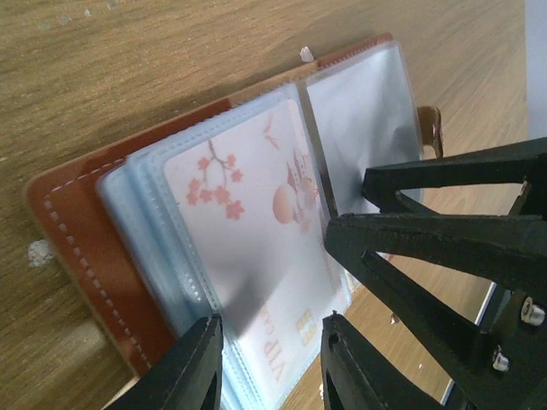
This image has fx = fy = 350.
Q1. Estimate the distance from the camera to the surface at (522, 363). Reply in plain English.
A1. The depth of the surface at (522, 363) is 9.3 cm.

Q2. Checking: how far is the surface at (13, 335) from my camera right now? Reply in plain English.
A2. Along the camera's viewing axis, the surface at (13, 335) is 7.2 cm out.

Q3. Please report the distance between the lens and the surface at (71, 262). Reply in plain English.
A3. In this image, the depth of the surface at (71, 262) is roughly 7.7 cm.

